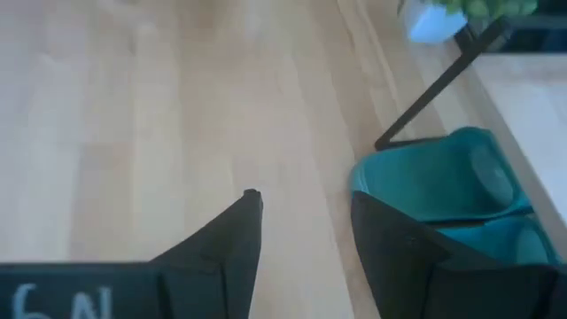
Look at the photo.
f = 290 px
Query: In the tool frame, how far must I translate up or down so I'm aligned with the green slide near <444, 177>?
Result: Down by 0.069 m.
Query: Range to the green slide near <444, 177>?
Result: Roughly 0.305 m.
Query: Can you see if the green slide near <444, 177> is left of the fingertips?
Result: nope
